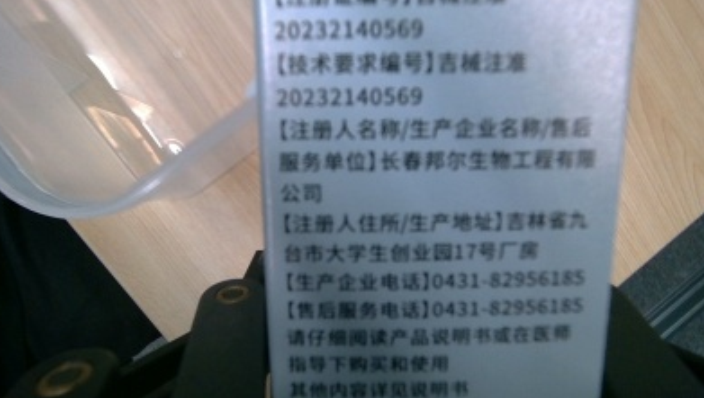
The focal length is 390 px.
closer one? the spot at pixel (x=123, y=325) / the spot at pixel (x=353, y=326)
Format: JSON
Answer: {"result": "spot at pixel (x=353, y=326)"}
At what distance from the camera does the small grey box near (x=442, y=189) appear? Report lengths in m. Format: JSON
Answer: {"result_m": 0.055}
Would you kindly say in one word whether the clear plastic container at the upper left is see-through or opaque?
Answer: See-through
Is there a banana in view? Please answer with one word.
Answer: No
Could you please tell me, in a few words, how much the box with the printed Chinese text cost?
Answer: Can't tell from the photo.
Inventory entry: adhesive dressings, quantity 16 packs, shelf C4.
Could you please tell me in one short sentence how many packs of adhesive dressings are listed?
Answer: The entry lists 16 packs of adhesive dressings.
